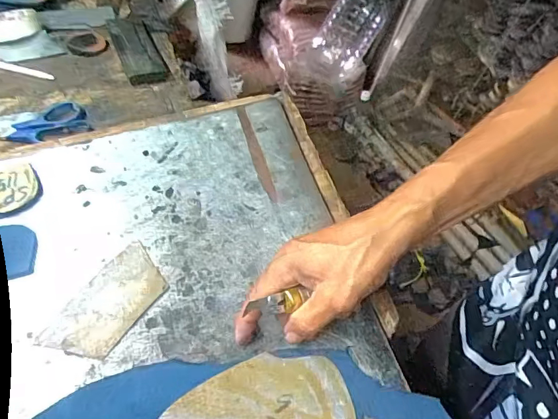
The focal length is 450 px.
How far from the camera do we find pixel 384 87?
1.777 metres

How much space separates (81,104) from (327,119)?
130.5 cm

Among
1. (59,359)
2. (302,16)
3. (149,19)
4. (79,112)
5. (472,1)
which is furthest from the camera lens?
(302,16)

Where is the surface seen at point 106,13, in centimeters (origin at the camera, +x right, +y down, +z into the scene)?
(-28.8, -32.8, 75.9)

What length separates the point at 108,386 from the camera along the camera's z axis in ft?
1.144

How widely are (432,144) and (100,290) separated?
1543 mm

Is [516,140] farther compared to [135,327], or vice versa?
[135,327]

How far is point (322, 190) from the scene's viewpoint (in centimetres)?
47.3

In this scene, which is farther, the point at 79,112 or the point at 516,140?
the point at 79,112

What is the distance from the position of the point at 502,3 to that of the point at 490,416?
1.439m

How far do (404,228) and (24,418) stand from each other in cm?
31.4

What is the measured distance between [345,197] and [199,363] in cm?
142.7

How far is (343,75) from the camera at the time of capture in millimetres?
1725

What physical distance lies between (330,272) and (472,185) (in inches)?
4.84

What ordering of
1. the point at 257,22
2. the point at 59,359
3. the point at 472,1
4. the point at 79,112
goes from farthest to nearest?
1. the point at 257,22
2. the point at 472,1
3. the point at 79,112
4. the point at 59,359

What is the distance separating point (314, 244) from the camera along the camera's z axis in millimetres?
333

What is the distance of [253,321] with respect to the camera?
355 millimetres

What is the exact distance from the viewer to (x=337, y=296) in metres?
0.319

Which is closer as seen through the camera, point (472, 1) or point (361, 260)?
point (361, 260)

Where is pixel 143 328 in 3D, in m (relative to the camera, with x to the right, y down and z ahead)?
(-0.114, 0.100, 0.382)

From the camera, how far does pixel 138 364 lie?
364mm

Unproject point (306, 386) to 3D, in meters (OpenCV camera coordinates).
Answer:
(0.021, 0.138, 0.354)

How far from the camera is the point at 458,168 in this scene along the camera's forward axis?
0.327 m
